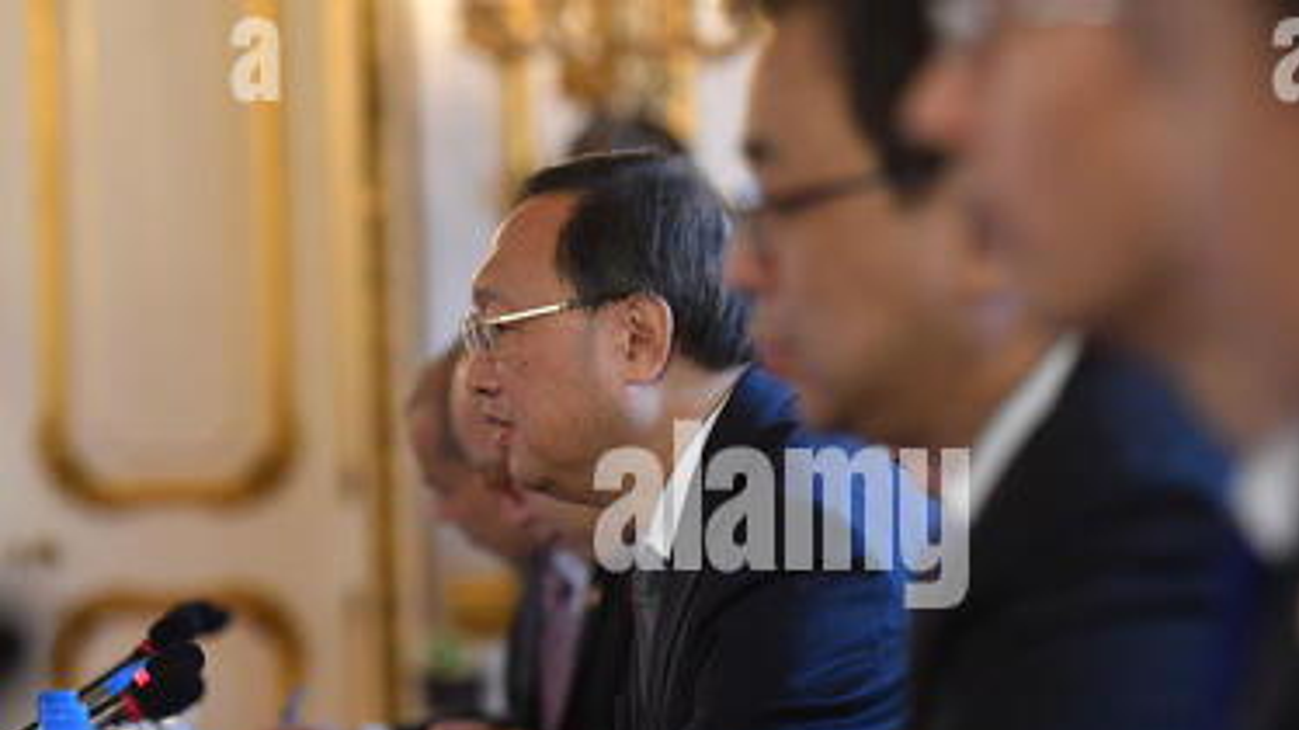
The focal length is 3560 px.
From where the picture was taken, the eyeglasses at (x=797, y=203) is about 2.3 m away.
